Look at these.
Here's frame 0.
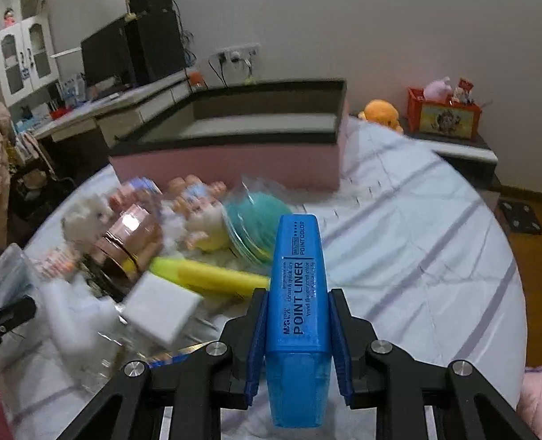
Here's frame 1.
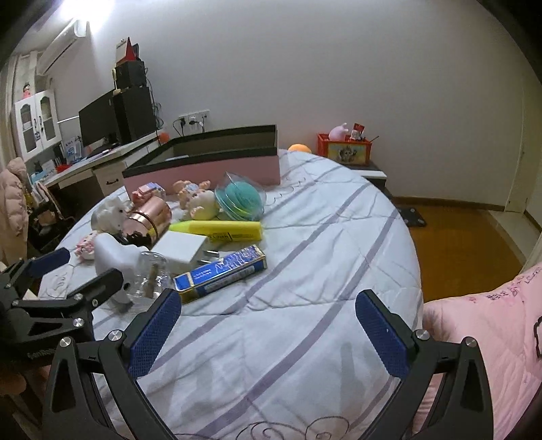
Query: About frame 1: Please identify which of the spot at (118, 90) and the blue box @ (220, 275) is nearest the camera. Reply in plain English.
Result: The blue box @ (220, 275) is nearer the lens.
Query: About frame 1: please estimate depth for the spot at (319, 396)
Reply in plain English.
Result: 8.8 centimeters.
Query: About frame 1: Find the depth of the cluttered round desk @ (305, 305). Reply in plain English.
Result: 14.1 centimeters.
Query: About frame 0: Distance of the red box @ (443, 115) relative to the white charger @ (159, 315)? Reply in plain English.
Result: Looks like 123.0 centimeters.
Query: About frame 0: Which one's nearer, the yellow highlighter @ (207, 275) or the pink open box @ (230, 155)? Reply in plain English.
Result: The yellow highlighter.
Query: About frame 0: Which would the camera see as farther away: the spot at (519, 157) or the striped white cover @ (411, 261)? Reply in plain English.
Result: The spot at (519, 157) is the more distant one.
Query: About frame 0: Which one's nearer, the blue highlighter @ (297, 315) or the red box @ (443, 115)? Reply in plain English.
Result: The nearer one is the blue highlighter.
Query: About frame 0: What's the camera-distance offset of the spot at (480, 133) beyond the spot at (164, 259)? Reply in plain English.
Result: Close to 89.5 centimeters.
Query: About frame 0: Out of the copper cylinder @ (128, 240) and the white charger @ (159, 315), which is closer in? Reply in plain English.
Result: The white charger is the nearer one.
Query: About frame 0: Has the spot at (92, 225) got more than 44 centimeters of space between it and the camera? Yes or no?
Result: No.
